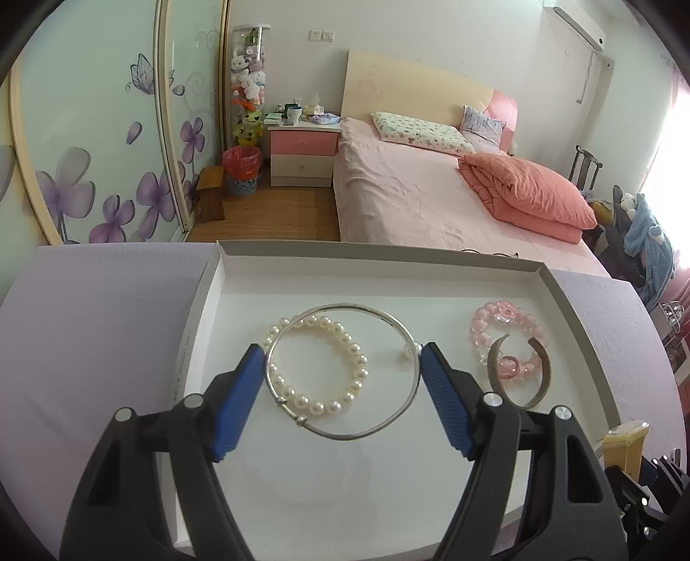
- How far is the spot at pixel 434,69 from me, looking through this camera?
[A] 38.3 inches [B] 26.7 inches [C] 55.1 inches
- [C] 55.1 inches
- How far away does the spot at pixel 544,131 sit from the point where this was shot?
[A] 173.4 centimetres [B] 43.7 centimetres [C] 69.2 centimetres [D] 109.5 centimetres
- [A] 173.4 centimetres
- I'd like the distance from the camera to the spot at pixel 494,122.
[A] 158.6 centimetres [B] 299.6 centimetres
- [A] 158.6 centimetres
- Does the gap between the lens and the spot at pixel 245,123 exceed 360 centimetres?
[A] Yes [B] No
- [B] No
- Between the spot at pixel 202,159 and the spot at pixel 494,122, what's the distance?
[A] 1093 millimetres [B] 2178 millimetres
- [B] 2178 millimetres
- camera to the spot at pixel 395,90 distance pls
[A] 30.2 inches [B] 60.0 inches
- [B] 60.0 inches
